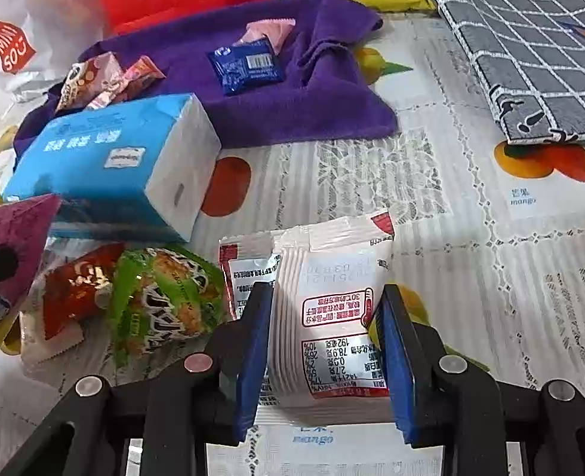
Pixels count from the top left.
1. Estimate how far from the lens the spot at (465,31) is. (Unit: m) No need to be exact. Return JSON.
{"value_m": 0.24}
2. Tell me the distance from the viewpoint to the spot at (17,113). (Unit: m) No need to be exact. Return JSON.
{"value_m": 0.44}
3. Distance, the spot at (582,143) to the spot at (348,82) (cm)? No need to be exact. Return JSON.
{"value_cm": 17}
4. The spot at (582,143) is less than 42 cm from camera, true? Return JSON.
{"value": true}
